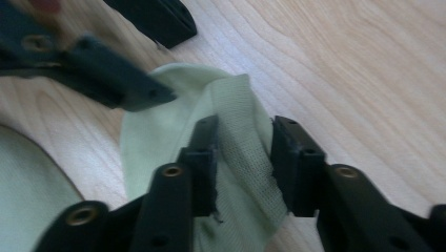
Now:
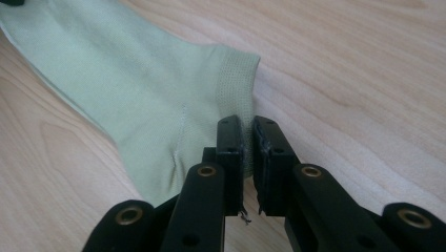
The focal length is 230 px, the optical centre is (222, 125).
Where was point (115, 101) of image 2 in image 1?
hidden
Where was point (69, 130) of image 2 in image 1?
hidden
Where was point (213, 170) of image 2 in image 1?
on the gripper
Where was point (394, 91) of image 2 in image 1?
out of view
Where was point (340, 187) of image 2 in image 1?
on the gripper
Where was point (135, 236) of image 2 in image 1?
on the gripper
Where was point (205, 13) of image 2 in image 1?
[334, 79]
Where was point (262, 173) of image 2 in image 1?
on the gripper
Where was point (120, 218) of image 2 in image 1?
on the gripper
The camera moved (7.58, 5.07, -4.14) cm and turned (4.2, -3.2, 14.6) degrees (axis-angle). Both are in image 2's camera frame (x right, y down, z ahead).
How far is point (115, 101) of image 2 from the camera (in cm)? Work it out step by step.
In image 1: hidden, so can't triangulate
Depth by eye ≈ 13.9 cm
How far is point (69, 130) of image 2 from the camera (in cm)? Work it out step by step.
In image 1: hidden, so can't triangulate
Depth by eye ≈ 14.7 cm
